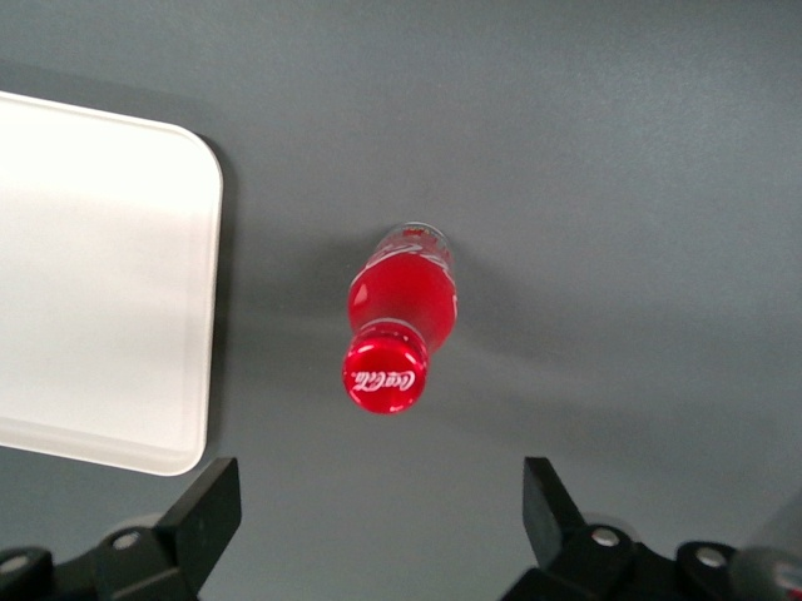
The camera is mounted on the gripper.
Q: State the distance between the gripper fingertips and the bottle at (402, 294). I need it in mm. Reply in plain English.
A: Straight-line range from the fingertips to the bottle at (402, 294): 68 mm.
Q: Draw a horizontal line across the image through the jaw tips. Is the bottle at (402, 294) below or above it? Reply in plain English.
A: The bottle at (402, 294) appears above the jaw tips in the image.
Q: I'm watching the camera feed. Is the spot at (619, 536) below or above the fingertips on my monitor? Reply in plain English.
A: In the picture, the spot at (619, 536) is below the fingertips.
